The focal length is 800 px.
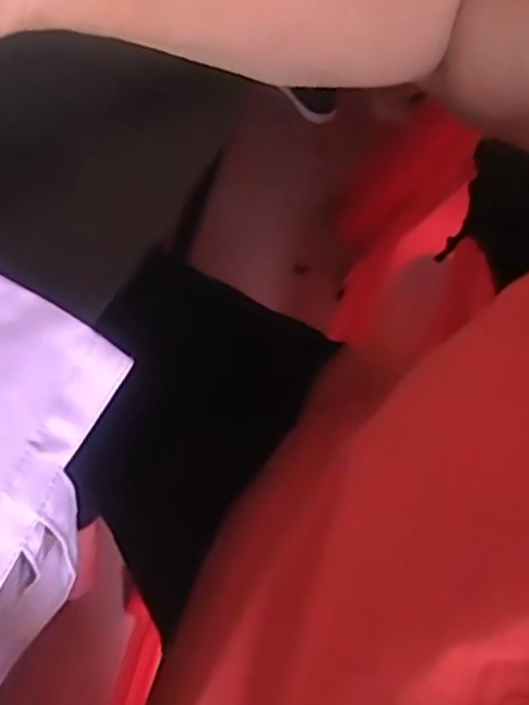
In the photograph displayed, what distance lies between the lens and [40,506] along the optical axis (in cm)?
28.4

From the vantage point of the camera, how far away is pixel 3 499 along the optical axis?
272 mm

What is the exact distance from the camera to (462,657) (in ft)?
0.725

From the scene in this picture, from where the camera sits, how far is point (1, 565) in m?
0.273

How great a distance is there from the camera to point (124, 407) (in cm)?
55.1

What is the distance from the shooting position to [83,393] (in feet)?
0.958
